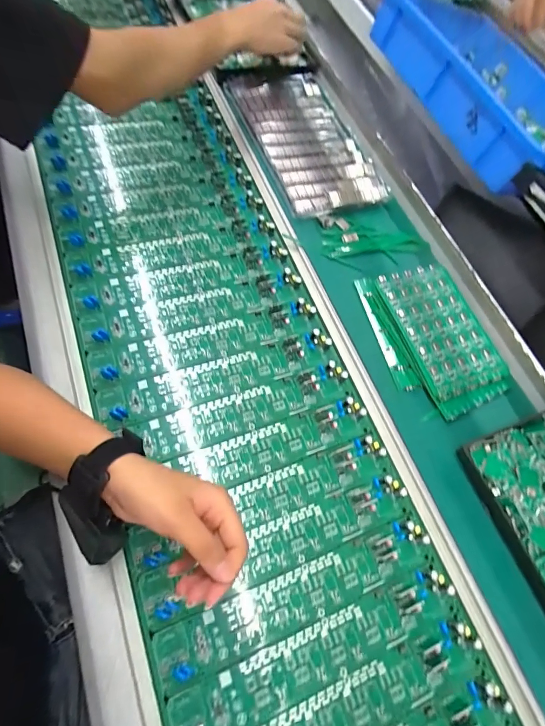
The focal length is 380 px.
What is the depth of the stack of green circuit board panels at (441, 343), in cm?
47.8
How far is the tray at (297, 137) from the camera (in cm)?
59.9
